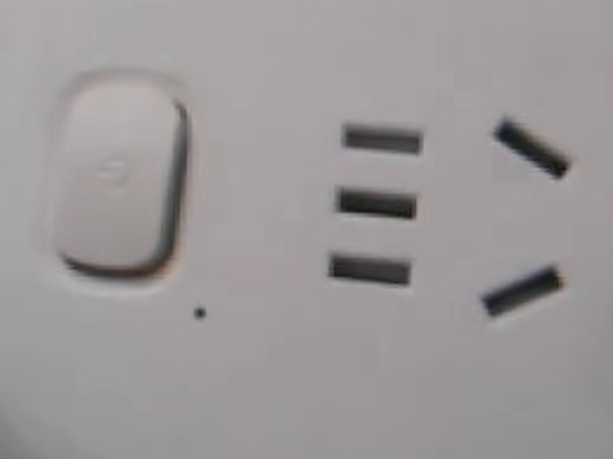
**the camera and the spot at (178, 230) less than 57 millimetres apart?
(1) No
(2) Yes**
(1)

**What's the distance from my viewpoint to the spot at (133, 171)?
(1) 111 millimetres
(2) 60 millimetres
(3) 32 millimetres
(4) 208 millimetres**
(1)

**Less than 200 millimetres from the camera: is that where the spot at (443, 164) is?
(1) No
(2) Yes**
(2)

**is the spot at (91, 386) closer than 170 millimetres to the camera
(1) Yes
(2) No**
(1)

